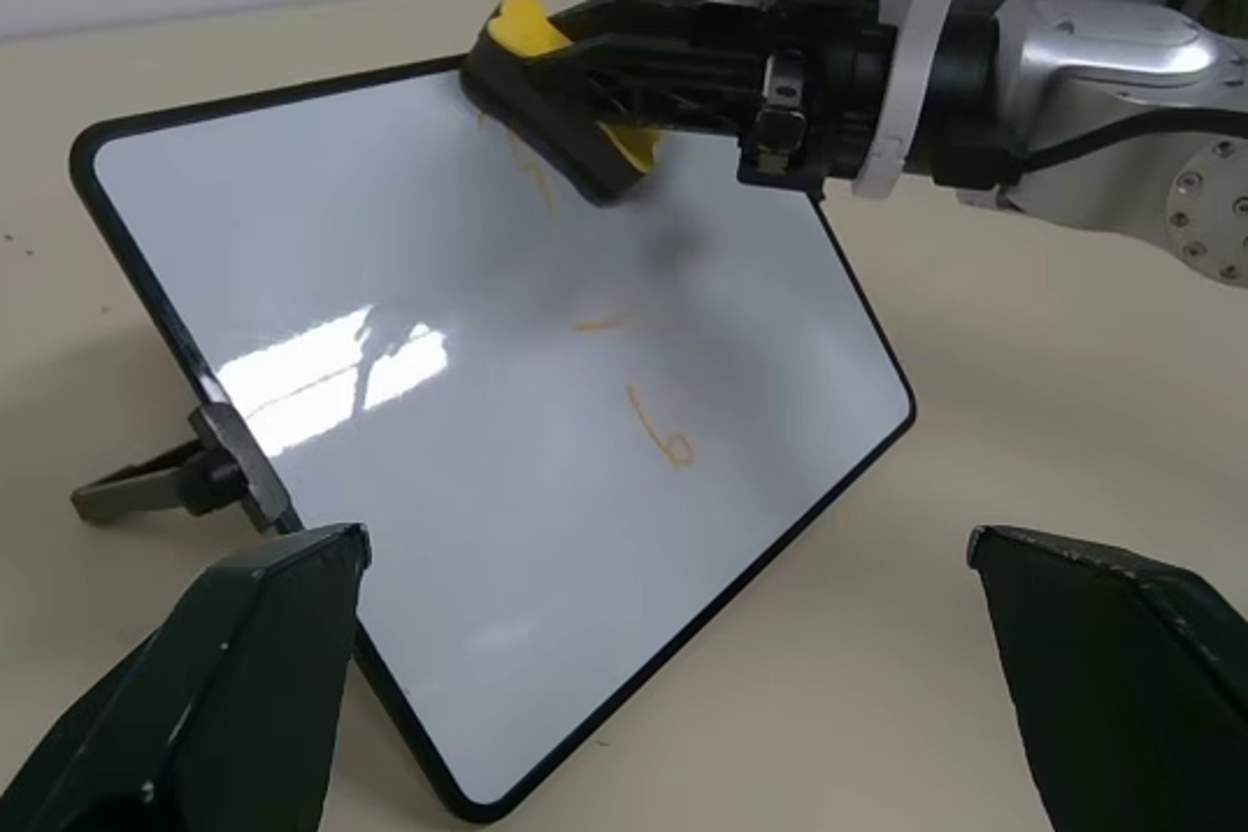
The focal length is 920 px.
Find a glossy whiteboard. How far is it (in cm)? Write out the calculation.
Location: (577, 410)
Endpoints: (373, 77), (700, 623)
Size in the image = √((700 - 373)² + (623 - 77)²) = 636 px
Real size ≈ 19.3 cm
Depth = focal length × real size / size in the image = 920 × 19.3 / 636 = 27.9 cm
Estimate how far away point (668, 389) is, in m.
0.312
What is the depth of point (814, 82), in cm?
25.5
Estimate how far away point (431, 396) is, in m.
0.256
